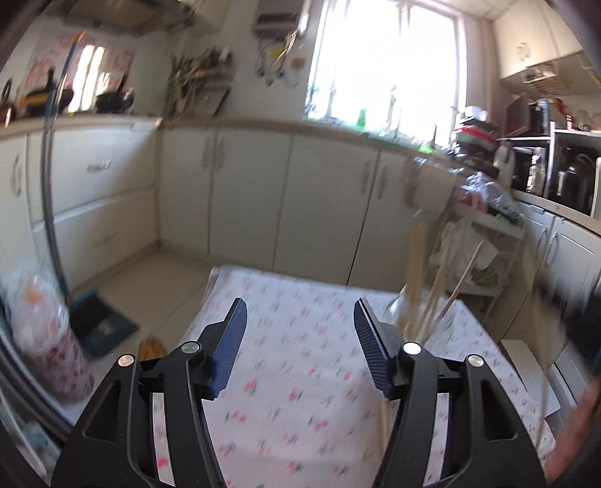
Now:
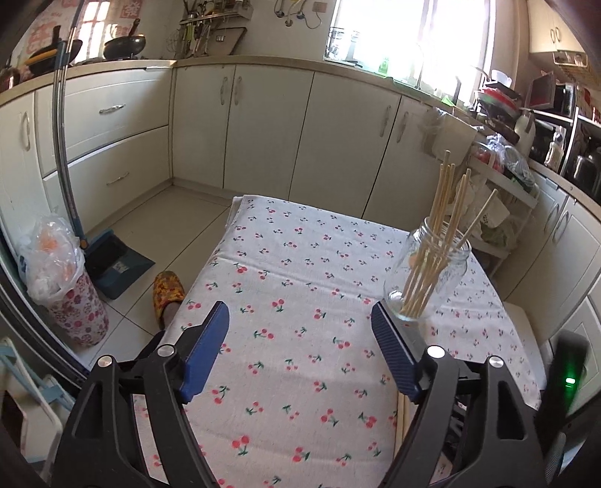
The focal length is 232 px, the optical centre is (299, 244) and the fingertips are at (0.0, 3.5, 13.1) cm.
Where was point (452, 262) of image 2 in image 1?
[438, 330]
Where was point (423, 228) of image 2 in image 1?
[402, 297]
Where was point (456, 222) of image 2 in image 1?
[442, 280]
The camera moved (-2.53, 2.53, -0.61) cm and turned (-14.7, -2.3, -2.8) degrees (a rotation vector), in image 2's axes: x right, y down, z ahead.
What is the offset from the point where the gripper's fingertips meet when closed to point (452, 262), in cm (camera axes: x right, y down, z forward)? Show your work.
In image 1: (438, 330)
Lens distortion: too large to triangulate
Depth by eye: about 20.4 cm
Right of the camera: about 16.0 cm
Down from the camera: about 1.9 cm
Offset = (right, down, depth) - fingertips = (16.0, 1.9, 20.4) - (0.0, 3.5, 13.1) = (16.0, -1.6, 7.3) cm
If I closed now, would that point be between the fingertips? no
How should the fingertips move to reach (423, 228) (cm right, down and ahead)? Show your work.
In image 1: (402, 297)
Lens distortion: too large to triangulate
Depth by eye: about 22.6 cm
Right of the camera: about 13.5 cm
Down from the camera: about -1.8 cm
Offset = (right, down, depth) - fingertips = (13.5, -1.8, 22.6) - (0.0, 3.5, 13.1) = (13.5, -5.3, 9.5) cm
If I closed now, would that point be between the fingertips? no
